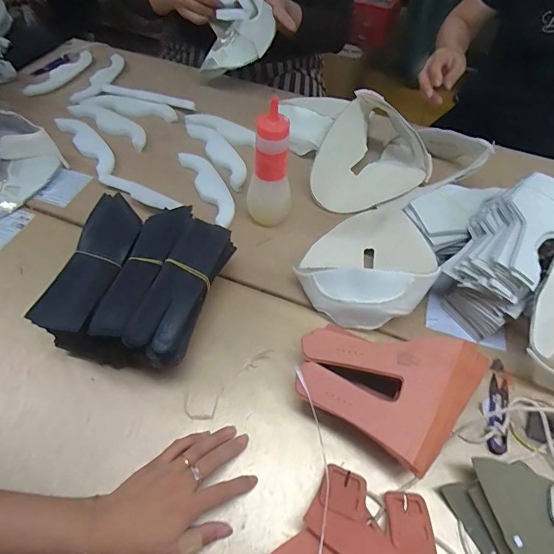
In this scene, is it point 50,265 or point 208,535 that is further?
point 50,265

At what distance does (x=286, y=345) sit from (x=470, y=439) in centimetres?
24.0

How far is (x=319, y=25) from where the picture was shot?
987mm

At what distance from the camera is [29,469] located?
0.425 metres

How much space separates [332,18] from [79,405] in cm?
102.7

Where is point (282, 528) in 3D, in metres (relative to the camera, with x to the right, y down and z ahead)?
(0.006, 0.258, 0.403)

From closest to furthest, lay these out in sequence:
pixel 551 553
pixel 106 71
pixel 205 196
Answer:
pixel 551 553 < pixel 205 196 < pixel 106 71

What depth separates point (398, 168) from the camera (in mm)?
705

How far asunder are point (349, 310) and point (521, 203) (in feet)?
0.847

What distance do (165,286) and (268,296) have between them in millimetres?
161

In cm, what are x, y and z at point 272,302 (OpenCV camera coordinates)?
(-0.7, 3.6, 56.2)

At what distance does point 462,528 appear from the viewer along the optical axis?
1.324ft

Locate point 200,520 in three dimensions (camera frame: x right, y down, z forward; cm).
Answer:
(-7.7, 24.7, 39.9)

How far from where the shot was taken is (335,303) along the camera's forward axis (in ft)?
1.706

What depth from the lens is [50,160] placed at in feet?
2.162

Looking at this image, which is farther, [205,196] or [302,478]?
[205,196]

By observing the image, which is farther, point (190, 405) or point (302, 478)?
point (190, 405)

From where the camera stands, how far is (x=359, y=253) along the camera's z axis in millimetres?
601

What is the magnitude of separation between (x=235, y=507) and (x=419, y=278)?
0.335m

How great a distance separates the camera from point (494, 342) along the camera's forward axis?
0.535 meters

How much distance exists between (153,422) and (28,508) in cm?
13.8

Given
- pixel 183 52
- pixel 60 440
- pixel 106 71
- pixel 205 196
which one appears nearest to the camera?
pixel 60 440

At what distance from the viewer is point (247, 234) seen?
0.622 metres
